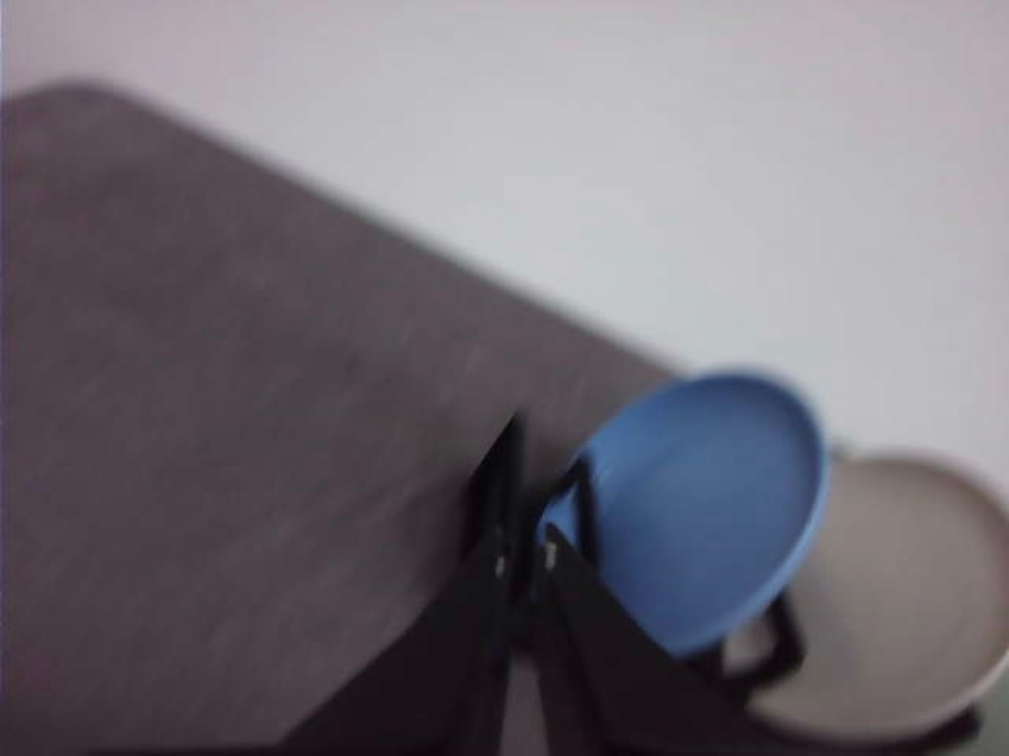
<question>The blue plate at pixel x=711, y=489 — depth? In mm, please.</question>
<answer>approx. 436 mm</answer>
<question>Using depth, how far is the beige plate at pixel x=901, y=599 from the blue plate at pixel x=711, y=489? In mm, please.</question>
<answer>approx. 146 mm</answer>
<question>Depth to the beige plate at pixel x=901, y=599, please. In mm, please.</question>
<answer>approx. 457 mm</answer>
